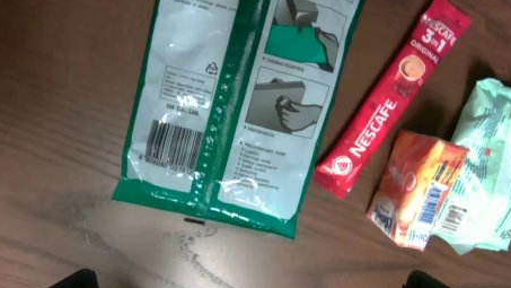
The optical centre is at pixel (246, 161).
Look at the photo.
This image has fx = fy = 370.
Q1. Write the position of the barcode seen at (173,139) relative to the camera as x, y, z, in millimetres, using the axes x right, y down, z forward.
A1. [-52, -15, 255]

